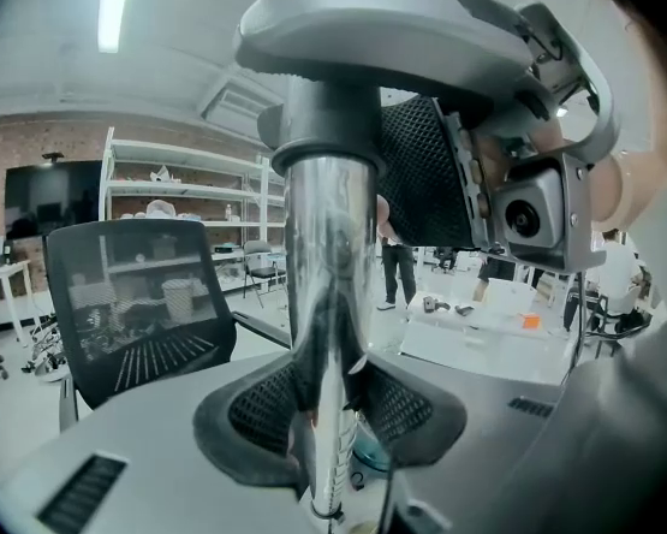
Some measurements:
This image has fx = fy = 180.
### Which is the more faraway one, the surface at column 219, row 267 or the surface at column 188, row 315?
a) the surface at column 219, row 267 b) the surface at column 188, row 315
a

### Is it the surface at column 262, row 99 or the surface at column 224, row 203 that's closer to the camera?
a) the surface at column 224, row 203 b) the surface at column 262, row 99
b

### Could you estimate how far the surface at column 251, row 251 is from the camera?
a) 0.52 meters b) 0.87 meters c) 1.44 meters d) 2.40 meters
d

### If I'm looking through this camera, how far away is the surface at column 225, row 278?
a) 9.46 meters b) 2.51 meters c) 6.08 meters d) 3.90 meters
b

